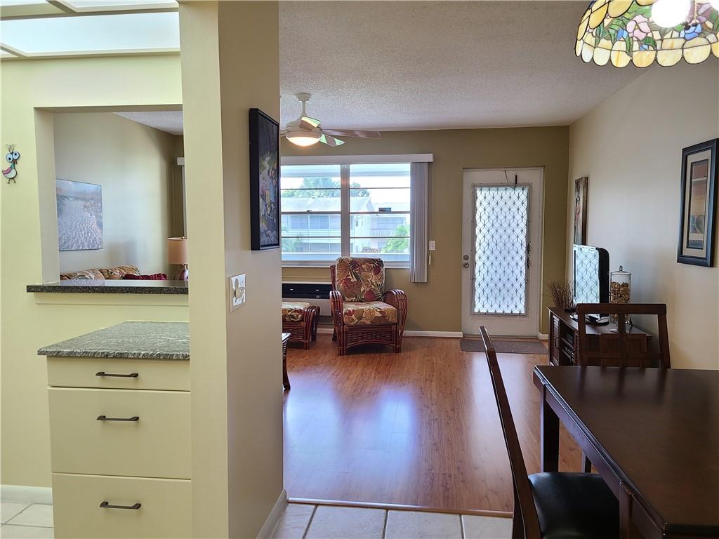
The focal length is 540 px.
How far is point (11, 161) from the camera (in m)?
2.473
